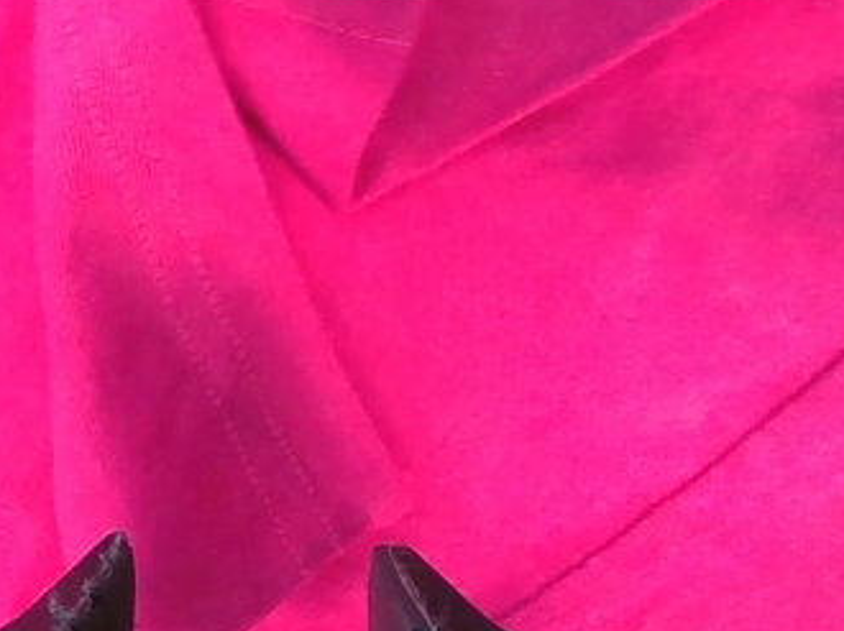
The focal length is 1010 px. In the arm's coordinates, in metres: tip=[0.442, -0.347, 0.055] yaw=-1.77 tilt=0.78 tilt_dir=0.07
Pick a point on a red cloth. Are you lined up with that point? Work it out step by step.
Red cloth: pixel (673, 307)
Spot straight below the gripper: (280, 542)
Gap right in the image ≈ 0.059 m
Gap up in the image ≈ 0.037 m
Image right, in the arm's axes = (cos(yaw), sin(yaw)) = (cos(-1.77), sin(-1.77)) = (-0.198, -0.980)
Image up, in the arm's axes = (-sin(yaw), cos(yaw)) = (0.980, -0.198)
Move = gap right × image right + gap up × image up = 0.059 × (-0.198, -0.980) + 0.037 × (0.980, -0.198) = (0.025, -0.065) m
Goal = tip + move = (0.442, -0.347) + (0.025, -0.065) = (0.467, -0.412) m
Distance to move = √(0.025² + (-0.065)²) = 0.070 m
Lined up (within 0.02 m)? 0.070 ≥ 0.02, so no
